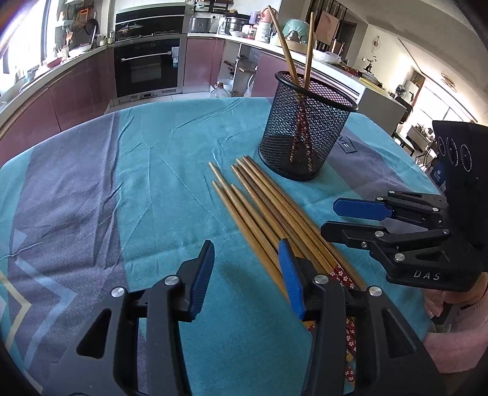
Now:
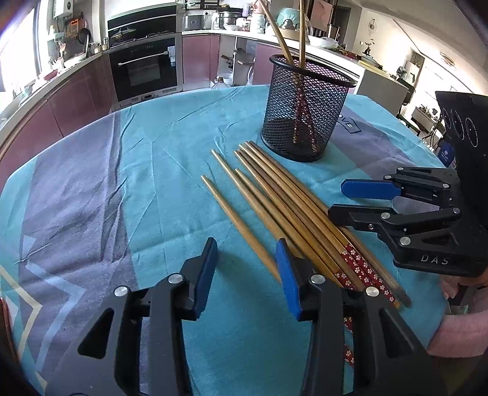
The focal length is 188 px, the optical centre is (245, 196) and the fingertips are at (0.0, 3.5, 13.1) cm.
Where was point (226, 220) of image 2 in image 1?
[220, 236]
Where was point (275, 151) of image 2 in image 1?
[271, 168]
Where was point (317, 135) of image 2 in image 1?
[314, 155]
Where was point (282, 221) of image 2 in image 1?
[274, 240]
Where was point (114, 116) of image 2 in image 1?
[113, 116]
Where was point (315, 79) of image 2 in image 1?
[318, 101]
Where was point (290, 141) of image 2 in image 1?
[287, 159]
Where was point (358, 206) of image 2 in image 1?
[352, 224]
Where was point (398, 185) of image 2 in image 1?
[389, 207]
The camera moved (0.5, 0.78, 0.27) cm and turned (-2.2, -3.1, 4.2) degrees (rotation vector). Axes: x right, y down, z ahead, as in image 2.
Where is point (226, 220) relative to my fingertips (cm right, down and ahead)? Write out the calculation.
Same point in image 1: (220, 236)
Lens distortion: small
With the camera's turn undone = (220, 236) rotated by (2.2, 3.1, -4.2) degrees = (233, 230)
Parallax in y = 230 − 220 = 10 px
Pixels from centre = 230 − 196 = 34 px
Depth = (focal length × move down − pixels from centre × move ahead) ÷ parallax = (188 × 0.78 − 34 × 0.27) ÷ 10 = (146.64 − 9.18) ÷ 10 = 137.46 ÷ 10 = 13.7 cm
Right of the camera = (x − centre x) × depth ÷ focal length = (226 − 245) × 13.7 ÷ 188 = -1.4 cm
Down from the camera = (y − centre y) × depth ÷ focal length = (220 − 196) × 13.7 ÷ 188 = 1.7 cm
From the fingertips = (right, down, depth) − fingertips = (-1.4, 1.7, 13.7) − (0.0, 3.5, 13.1) = (-1.4, -1.8, 0.6) cm
Between the fingers? maybe
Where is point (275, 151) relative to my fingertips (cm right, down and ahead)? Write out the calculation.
Same point in image 1: (271, 168)
Lens distortion: small
With the camera's turn undone = (271, 168) rotated by (2.2, 3.1, -4.2) degrees = (279, 158)
Parallax in y = 158 − 151 = 7 px, too small to triangulate
Estimated depth ≈ 19.8 cm
Right of the camera ≈ 3.2 cm
Down from the camera ≈ -4.9 cm
From the fingertips = (right, down, depth) − fingertips = (3.2, -4.9, 19.8) − (0.0, 3.5, 13.1) = (3.2, -8.4, 6.7) cm
Between the fingers? no
